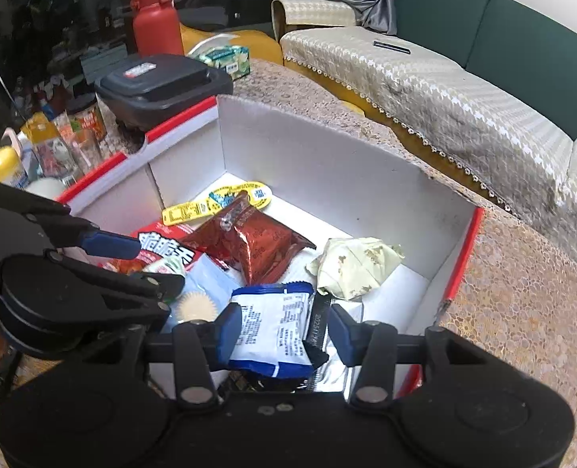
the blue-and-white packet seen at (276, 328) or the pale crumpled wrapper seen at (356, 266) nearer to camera blue-and-white packet
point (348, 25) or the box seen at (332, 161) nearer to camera box seen at (332, 161)
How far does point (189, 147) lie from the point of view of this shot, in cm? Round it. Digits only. 29
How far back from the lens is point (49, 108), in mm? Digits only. 1633
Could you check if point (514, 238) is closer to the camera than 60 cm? yes
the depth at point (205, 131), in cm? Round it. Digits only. 30
